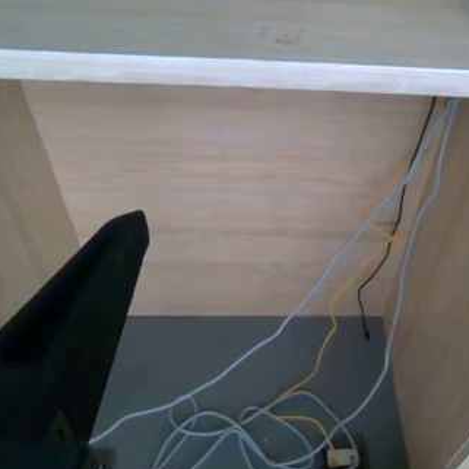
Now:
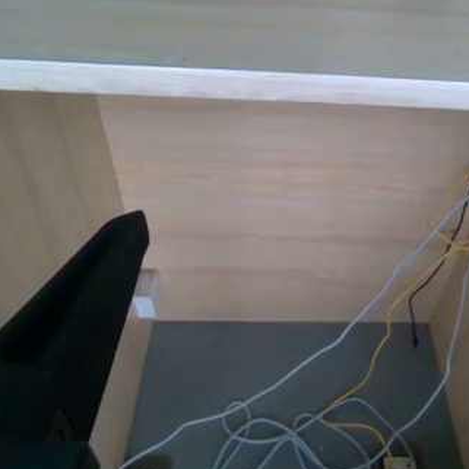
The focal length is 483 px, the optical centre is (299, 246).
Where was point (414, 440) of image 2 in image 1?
[358, 432]
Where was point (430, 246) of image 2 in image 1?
[365, 238]
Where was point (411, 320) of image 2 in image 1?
[360, 314]
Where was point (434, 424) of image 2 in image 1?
[380, 416]
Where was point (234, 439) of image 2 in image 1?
[179, 431]
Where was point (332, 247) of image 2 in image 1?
[275, 240]
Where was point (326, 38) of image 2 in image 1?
[115, 13]
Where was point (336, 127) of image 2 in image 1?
[265, 119]
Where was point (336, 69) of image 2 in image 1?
[100, 40]
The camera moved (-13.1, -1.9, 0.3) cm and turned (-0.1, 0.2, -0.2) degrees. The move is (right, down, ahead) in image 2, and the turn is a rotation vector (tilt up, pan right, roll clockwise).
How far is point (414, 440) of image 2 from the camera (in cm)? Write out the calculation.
Same point in image 1: (358, 432)
Lens distortion: small
Without the rotation = (358, 432) rotated by (0.1, -0.2, 0.2) degrees = (356, 431)
Disparity in x = 356 − 414 = -58 px
Pixels from centre = 356 − 299 = 57 px
Depth = (focal length × move right − pixels from centre × move ahead) / disparity = (483 × (-13.1) − 57 × 0.3) / (-58) = (-6327.3 − 17.1) / (-58) = -6344.4 / (-58) = 109.4 cm
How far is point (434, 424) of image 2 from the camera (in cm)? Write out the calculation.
Same point in image 1: (380, 416)
Lens distortion: small
Without the rotation = (380, 416) rotated by (0.1, -0.2, 0.2) degrees = (378, 415)
Disparity in x = 378 − 434 = -56 px
Pixels from centre = 378 − 299 = 79 px
Depth = (focal length × move right − pixels from centre × move ahead) / disparity = (483 × (-13.1) − 79 × 0.3) / (-56) = (-6327.3 − 23.7) / (-56) = -6351 / (-56) = 113.4 cm
